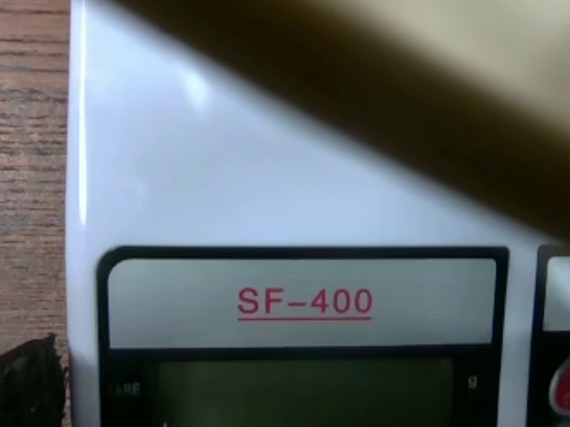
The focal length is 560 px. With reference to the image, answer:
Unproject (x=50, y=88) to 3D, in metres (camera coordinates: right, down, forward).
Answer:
(-0.047, -0.025, 0.115)

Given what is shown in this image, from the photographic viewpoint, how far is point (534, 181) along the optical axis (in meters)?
0.093

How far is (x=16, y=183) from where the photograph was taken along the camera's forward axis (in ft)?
0.379

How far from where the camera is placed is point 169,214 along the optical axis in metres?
0.093

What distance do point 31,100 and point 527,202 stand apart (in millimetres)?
97

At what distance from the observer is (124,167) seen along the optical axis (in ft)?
0.306

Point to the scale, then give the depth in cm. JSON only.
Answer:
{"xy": [300, 143], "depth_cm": 9.2}

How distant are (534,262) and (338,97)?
0.044 meters

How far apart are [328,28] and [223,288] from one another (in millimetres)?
50

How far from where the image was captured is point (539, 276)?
0.093m

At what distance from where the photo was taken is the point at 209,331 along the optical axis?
9.5cm

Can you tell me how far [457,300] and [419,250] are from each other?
0.036 ft

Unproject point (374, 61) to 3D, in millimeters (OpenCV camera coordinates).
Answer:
(16, -27, 98)

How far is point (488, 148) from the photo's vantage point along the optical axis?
0.094 metres

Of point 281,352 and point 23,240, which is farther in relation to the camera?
point 23,240

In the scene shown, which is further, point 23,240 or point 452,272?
point 23,240

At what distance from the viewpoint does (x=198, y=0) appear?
4.20 inches
